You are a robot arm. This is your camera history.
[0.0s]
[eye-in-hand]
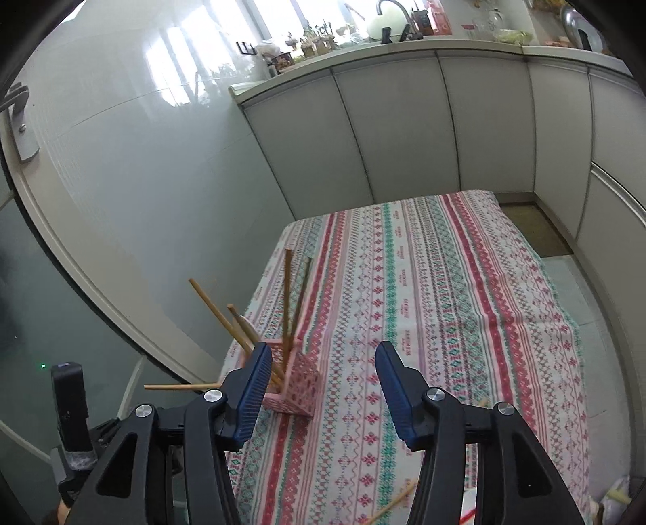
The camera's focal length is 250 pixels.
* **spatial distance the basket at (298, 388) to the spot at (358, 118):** 36.9 in
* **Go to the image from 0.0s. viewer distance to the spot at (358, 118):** 31.6 in
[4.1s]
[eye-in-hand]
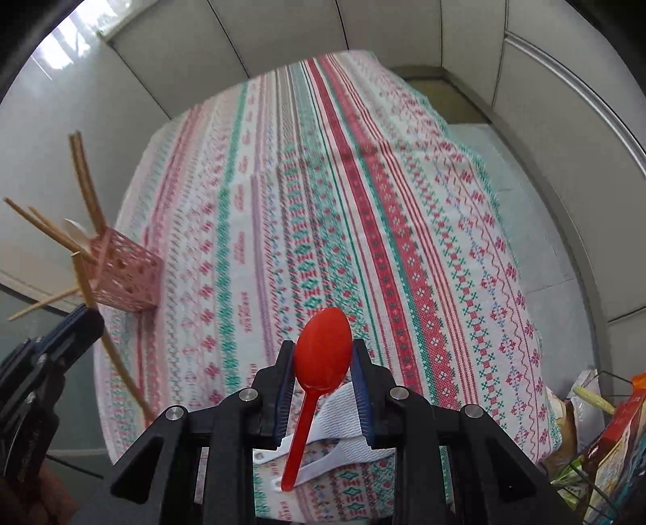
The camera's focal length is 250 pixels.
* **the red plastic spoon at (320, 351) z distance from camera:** 4.2 in
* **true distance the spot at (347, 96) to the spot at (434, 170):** 8.4 in
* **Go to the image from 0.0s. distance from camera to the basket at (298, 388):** 11.3 in
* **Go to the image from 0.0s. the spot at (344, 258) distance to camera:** 21.1 in
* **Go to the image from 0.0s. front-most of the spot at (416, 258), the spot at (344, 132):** the spot at (416, 258)
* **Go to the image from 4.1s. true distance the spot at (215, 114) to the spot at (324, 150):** 13.0 in
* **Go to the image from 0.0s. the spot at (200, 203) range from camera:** 25.2 in
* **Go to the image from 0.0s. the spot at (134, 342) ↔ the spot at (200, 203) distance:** 18.4 in
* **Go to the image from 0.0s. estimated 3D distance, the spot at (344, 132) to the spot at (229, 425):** 40.4 in
